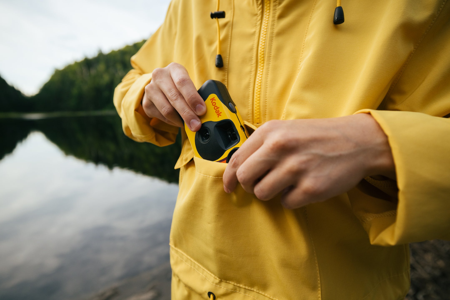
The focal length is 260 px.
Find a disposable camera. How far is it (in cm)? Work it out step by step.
Pixel: (218, 125)
Opposite edges: (217, 161), (218, 81)
Apparent size = sqrt((218 - 217)**2 + (161 - 81)**2) = 80 px
Physical size ~ 7.2 cm
Depth = focal length * physical size / apparent size = 260 * 7.2 / 80 = 23.4 cm
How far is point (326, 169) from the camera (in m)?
0.167
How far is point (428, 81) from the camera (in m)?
0.199
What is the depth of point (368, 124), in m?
0.175
